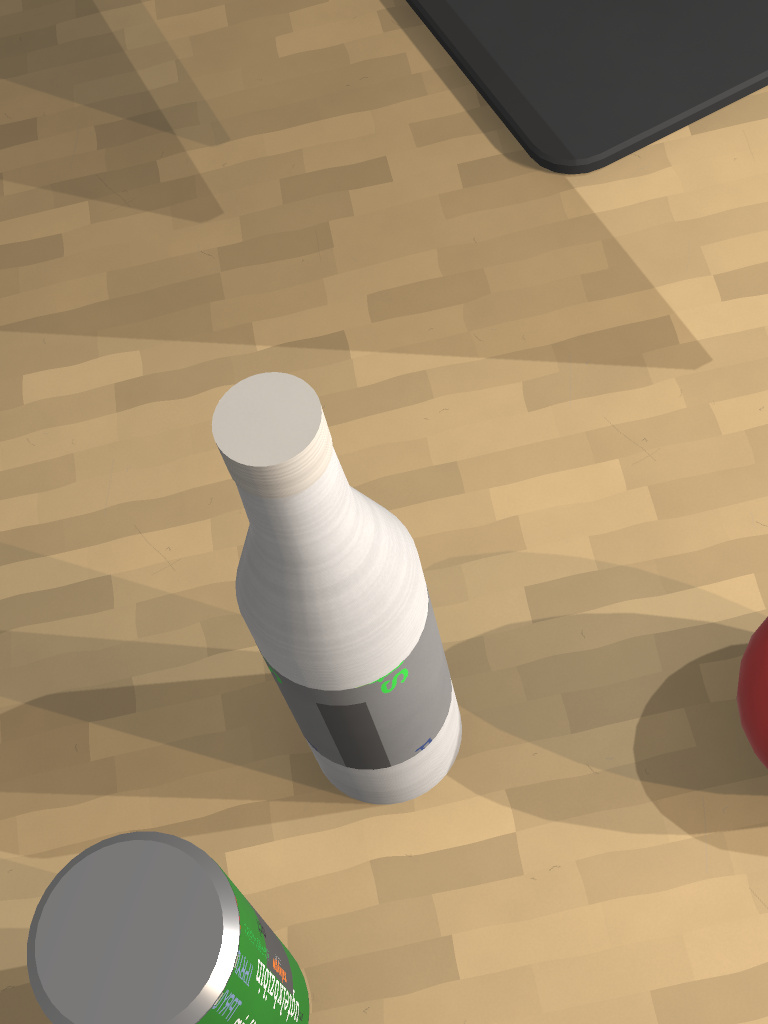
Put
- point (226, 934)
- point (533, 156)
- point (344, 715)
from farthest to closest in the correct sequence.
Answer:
1. point (533, 156)
2. point (344, 715)
3. point (226, 934)

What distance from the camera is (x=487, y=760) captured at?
0.591m

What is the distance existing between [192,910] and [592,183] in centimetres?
42.0

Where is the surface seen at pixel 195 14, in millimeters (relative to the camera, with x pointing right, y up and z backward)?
(-103, 271, -823)

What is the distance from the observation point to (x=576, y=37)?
0.761 meters

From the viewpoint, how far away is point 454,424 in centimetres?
67.0

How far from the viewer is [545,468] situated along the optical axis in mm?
652

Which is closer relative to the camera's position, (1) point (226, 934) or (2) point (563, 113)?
(1) point (226, 934)

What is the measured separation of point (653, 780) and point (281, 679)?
164 mm

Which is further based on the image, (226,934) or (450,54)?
(450,54)

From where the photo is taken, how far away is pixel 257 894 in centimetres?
57.8

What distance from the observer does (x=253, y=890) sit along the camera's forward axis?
1.899 ft

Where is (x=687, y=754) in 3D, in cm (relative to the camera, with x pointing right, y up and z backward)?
(11.7, -9.3, -58.1)

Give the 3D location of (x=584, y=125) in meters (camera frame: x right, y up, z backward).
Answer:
(0.097, 0.187, -0.731)

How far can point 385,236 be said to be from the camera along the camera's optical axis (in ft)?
2.388

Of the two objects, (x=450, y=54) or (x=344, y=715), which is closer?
(x=344, y=715)

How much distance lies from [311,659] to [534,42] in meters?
0.420

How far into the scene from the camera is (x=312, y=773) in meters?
0.599

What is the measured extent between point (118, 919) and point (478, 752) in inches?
7.22

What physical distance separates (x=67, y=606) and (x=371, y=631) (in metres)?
0.229

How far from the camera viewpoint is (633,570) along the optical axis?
0.622 m

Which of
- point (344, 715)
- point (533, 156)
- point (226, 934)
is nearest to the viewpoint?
point (226, 934)

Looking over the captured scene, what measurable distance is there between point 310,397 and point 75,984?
189 mm
